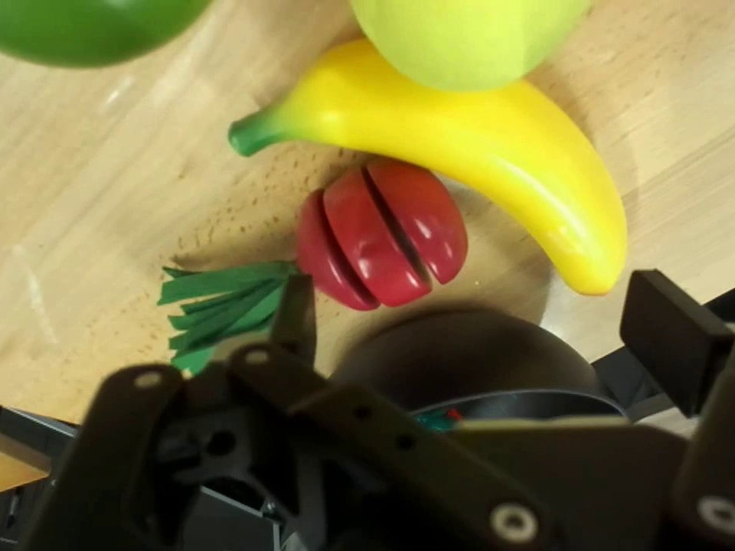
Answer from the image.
<question>Is the camera more than 40cm away from the banana at 478,145?</question>
<answer>No</answer>
<question>What depth would a depth sensor at the camera report for the spot at pixel 251,347 (centimetres)? Answer in a sentence.</question>
<answer>The spot at pixel 251,347 has a depth from the camera of 11.4cm.</answer>
<question>In this picture, how far from the camera is the spot at pixel 322,474 (centimetres)? Answer in a sentence.</question>
<answer>From the lens, the spot at pixel 322,474 is about 9.0cm away.</answer>
<question>How far from the camera would you say the spot at pixel 315,48 is (centimetres)? Answer in a sentence.</question>
<answer>The distance between the lens and the spot at pixel 315,48 is 17.3cm.</answer>
